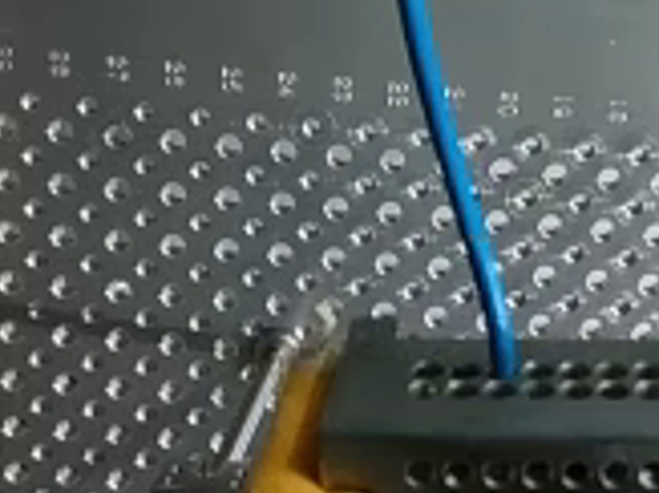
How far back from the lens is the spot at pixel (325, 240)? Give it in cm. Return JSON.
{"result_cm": 46.0}

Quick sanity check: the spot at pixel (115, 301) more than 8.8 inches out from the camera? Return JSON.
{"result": true}

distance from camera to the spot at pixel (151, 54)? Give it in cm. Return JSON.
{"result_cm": 44.7}

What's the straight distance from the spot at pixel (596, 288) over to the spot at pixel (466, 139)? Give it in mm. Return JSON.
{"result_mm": 76}

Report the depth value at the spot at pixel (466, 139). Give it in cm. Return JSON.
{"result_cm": 44.0}

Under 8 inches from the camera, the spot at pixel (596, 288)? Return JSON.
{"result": false}

